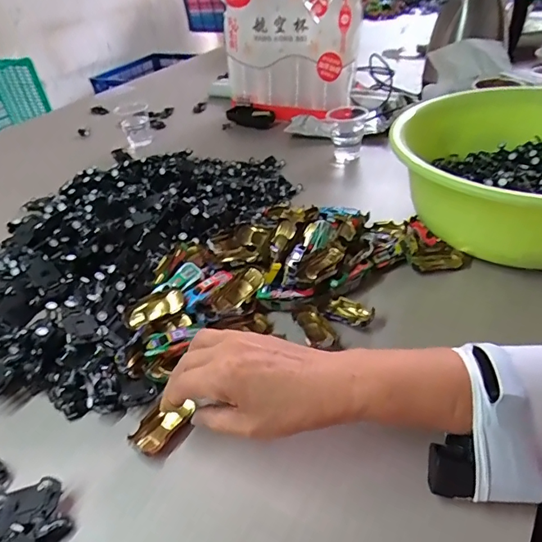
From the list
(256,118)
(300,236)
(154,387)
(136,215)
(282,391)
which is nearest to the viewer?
(282,391)

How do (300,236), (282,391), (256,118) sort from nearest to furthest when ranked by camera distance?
1. (282,391)
2. (300,236)
3. (256,118)

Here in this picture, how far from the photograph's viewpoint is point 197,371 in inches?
12.44

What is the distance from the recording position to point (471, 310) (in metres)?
0.528

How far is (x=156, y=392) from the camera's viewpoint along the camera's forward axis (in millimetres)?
402

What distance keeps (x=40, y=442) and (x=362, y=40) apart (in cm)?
197.4

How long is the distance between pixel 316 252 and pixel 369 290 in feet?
0.289

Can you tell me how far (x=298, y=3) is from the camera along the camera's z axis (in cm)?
81.6

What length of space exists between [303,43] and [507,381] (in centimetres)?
76.0

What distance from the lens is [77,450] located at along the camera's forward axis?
0.378 meters

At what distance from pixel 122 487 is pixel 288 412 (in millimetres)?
155

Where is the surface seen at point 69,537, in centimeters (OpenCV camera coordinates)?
(-14.6, 19.4, 32.3)

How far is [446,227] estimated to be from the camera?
504 mm

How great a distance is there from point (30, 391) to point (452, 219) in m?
0.461

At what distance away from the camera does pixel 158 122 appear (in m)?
1.018

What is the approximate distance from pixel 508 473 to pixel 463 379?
66 mm

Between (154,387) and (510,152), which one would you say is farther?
(510,152)

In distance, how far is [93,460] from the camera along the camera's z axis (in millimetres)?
368

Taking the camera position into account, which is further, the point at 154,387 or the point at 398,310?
the point at 398,310

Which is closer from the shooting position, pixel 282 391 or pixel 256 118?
pixel 282 391

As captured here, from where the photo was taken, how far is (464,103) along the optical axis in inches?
25.48

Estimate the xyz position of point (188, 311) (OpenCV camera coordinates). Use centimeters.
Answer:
(-8.9, 4.4, 47.7)
